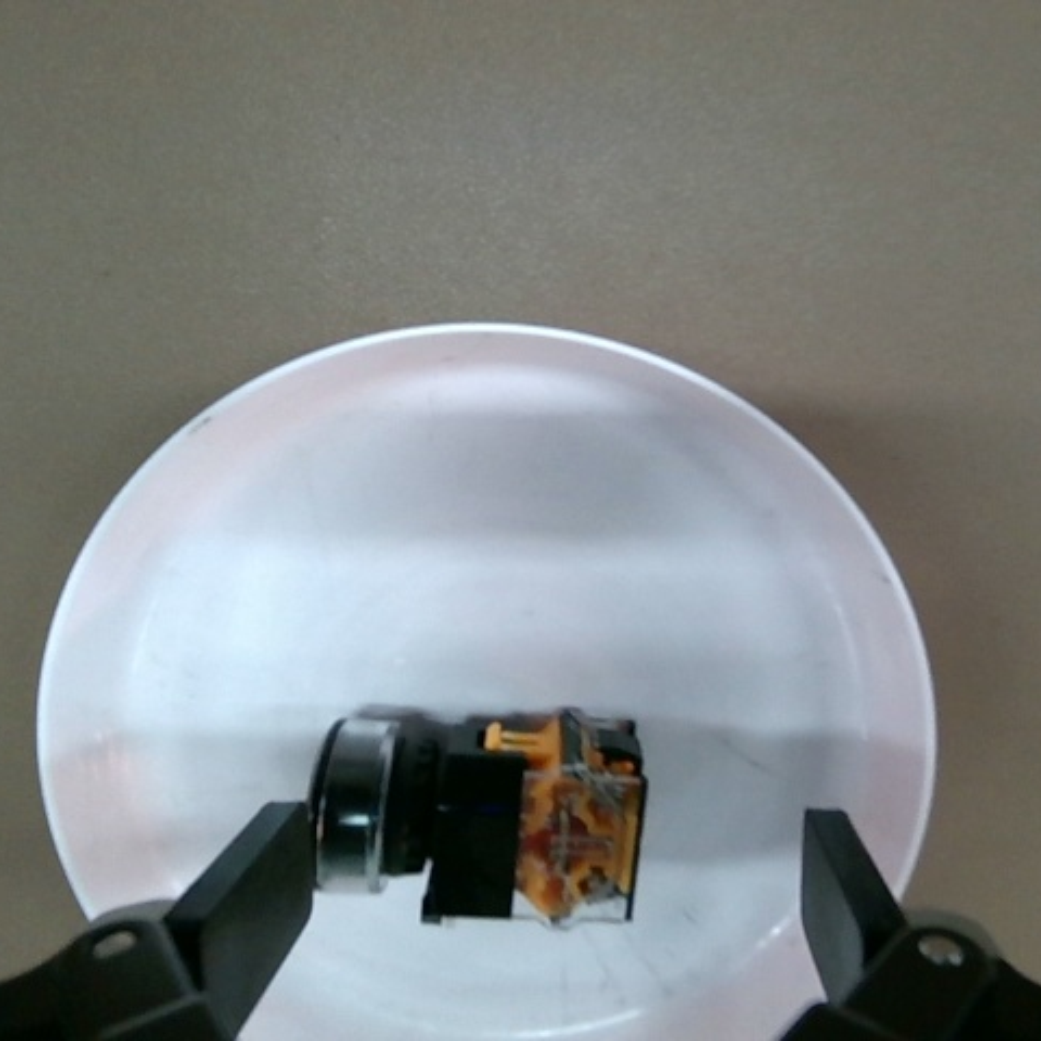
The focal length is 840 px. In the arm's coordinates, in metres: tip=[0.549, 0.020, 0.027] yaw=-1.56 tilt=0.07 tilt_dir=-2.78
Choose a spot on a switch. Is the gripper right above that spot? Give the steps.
Switch: at (547, 825)
Spot straight below the gripper: (564, 822)
Error right in the image ≈ -0.003 m
Error up in the image ≈ 0.000 m
Image right, in the arm's axes = (cos(yaw), sin(yaw)) = (cos(-1.56), sin(-1.56)) = (0.011, -1.000)
Image up, in the arm's axes = (-sin(yaw), cos(yaw)) = (1.000, 0.011)
Move = error right · image right + error up · image up = -0.003 · (0.011, -1.000) + 0.000 · (1.000, 0.011) = (0.000, 0.003) m
New position = tip + move = (0.549, 0.020) + (0.000, 0.003) = (0.549, 0.023) m
Length of the move = √(0.000² + 0.003²) = 0.003 m
Lined up (within 0.02 m)? 0.003 < 0.02, so yes
